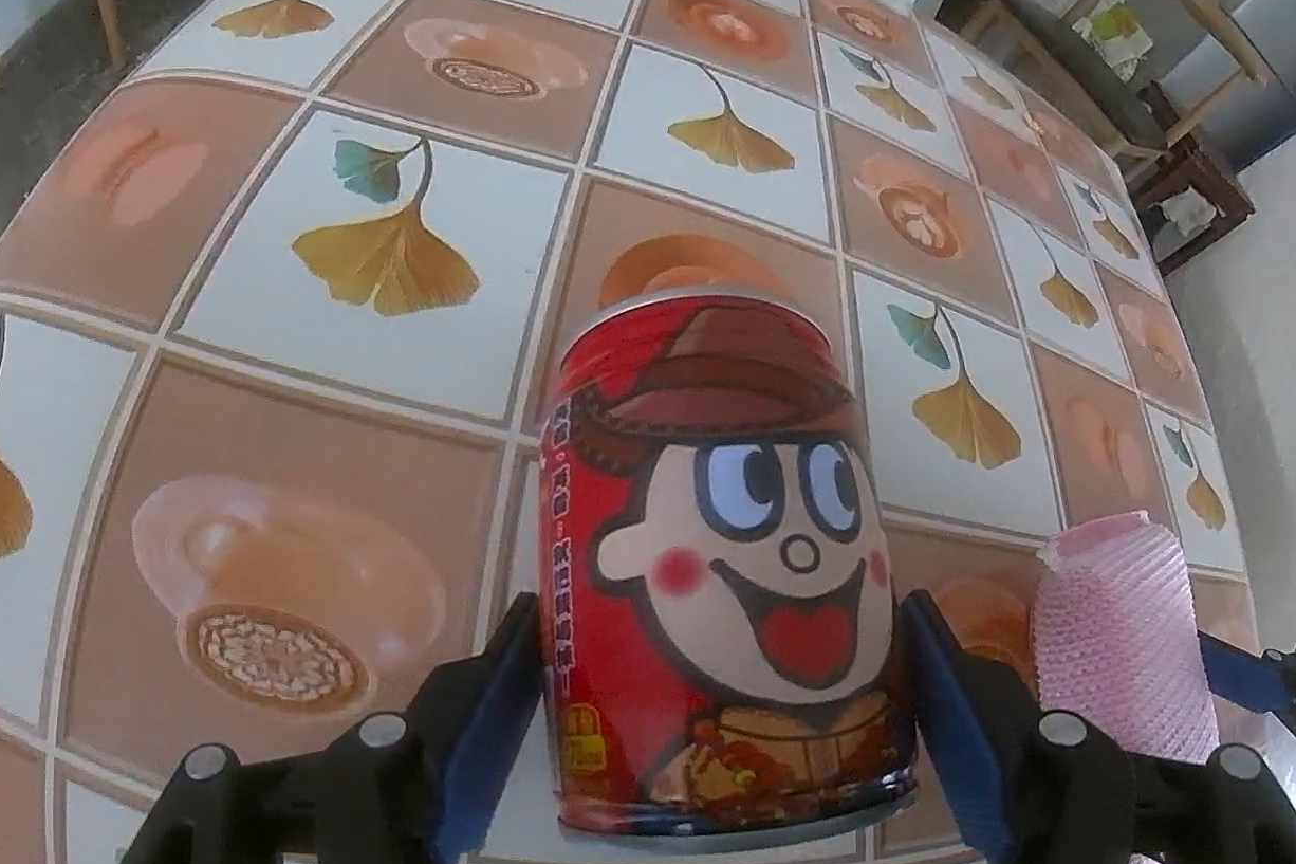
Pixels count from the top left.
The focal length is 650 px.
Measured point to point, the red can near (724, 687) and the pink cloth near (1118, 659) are 5.3 inches apart.
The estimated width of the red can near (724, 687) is 2.3 inches.
